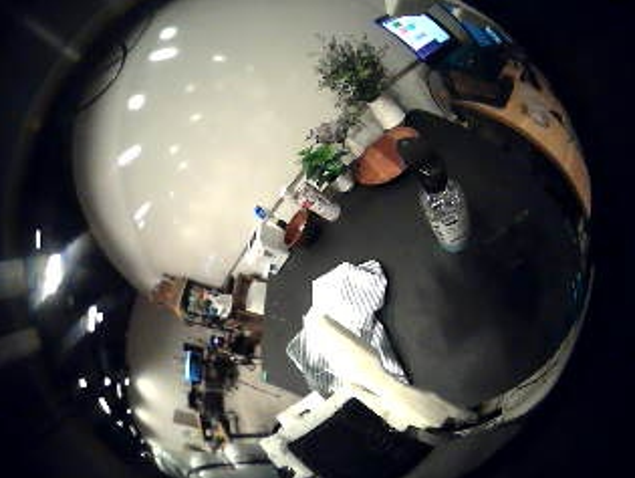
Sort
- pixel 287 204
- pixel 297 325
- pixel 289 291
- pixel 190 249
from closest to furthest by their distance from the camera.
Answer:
pixel 297 325 < pixel 289 291 < pixel 287 204 < pixel 190 249

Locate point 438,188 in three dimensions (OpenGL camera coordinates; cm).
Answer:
(13.7, 5.7, -13.9)

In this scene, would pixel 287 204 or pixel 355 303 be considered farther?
pixel 287 204

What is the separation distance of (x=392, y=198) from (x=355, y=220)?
0.141 meters

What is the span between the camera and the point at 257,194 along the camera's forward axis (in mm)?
866

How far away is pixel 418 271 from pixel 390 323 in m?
0.127

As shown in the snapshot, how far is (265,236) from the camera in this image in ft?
2.580

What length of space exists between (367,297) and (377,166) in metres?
0.409

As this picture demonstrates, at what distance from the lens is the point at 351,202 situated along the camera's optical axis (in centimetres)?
56.3

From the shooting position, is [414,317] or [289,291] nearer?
[414,317]

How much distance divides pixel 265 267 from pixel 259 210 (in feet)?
0.984

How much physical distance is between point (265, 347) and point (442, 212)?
2.798 ft

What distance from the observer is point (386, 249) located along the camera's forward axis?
37.0 centimetres

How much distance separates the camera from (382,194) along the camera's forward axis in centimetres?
45.2

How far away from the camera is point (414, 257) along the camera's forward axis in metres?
0.302

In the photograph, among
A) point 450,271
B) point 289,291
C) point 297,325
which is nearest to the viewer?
point 450,271

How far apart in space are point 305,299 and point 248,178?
0.702 m

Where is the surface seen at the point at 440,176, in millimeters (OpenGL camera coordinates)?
(126, 64, -122)

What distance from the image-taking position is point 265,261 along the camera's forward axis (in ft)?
2.508

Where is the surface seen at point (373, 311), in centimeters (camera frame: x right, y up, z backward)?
(11.5, -14.8, -28.2)

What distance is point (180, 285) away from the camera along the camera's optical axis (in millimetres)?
1654

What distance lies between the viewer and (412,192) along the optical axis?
14.21 inches

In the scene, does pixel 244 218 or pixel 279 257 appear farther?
pixel 244 218
